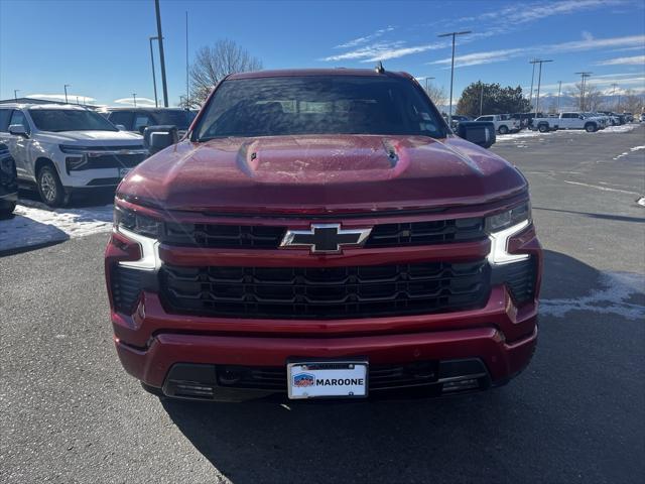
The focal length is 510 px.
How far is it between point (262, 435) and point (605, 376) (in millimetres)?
2150

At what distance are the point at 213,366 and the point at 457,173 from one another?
130cm

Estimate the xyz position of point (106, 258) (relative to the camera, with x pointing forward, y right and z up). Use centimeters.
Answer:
(230, -97, -7)

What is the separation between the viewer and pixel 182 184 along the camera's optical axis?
2.15m

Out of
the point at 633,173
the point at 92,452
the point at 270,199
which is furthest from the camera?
the point at 633,173

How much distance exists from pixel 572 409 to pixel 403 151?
5.59ft

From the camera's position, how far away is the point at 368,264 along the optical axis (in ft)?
6.76

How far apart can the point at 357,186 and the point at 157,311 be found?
3.22 ft

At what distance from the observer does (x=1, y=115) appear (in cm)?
1027

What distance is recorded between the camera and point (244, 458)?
2.44 m

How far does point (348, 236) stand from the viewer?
2020 mm

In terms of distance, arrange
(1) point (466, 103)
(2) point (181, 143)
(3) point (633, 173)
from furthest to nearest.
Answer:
1. (1) point (466, 103)
2. (3) point (633, 173)
3. (2) point (181, 143)

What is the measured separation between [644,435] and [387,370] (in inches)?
59.0

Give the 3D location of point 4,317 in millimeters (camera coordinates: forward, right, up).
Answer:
(4156, -2567, -606)

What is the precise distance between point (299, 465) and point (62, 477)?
1058mm

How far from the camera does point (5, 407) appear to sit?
2857 mm

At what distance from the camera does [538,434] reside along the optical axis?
260 cm

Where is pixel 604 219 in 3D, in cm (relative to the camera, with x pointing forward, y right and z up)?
(812, 444, 36)

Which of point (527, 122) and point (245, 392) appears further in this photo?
point (527, 122)

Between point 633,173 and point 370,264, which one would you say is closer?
point 370,264

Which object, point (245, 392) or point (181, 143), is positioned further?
point (181, 143)

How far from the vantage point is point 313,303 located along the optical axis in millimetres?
2107

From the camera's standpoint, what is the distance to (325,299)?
211 centimetres
